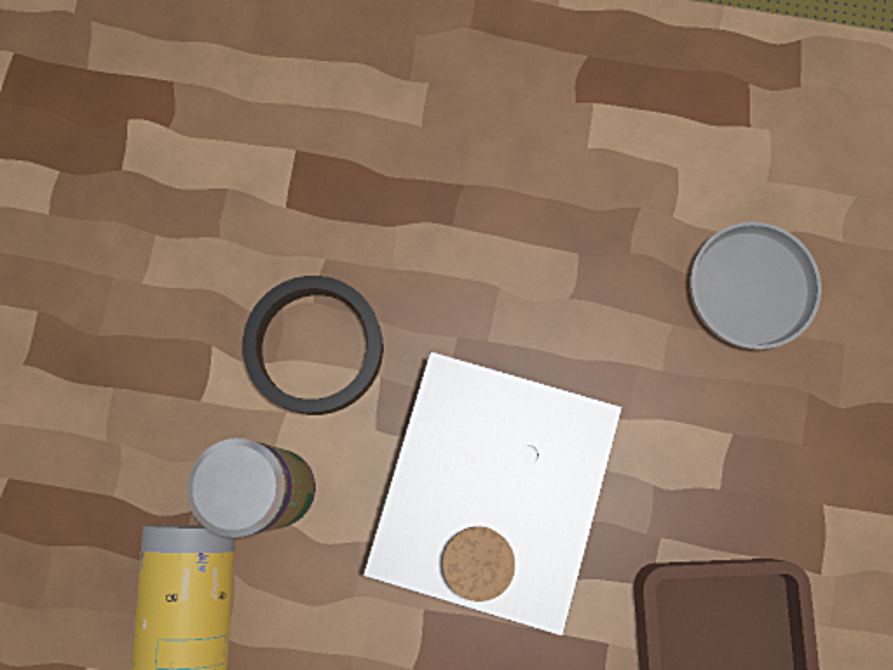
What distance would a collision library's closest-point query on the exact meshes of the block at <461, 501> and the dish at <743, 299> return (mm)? 89
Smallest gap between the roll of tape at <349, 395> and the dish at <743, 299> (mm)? 217
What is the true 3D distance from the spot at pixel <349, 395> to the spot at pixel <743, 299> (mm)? 285
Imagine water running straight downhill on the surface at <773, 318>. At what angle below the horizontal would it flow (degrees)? 0
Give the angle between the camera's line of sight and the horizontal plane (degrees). 80
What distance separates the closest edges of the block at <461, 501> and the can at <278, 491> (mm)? 49
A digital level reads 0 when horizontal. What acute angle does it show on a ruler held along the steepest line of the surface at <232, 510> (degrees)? 0
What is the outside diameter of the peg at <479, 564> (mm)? 44
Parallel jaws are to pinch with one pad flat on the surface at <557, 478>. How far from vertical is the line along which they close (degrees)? 0
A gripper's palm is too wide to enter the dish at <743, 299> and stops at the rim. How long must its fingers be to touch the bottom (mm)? 12
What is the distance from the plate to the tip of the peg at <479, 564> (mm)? 19
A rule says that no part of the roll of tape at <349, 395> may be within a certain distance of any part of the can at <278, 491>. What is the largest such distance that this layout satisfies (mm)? 26
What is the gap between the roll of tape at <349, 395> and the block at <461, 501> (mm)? 32
